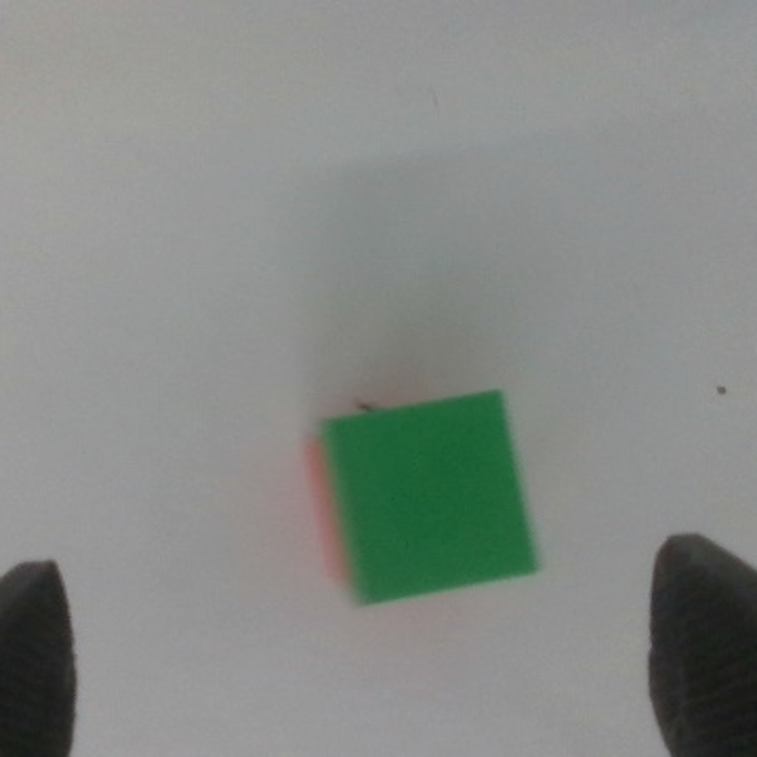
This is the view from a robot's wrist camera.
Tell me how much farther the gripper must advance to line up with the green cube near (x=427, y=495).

about 106 millimetres

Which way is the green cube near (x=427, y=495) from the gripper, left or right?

right

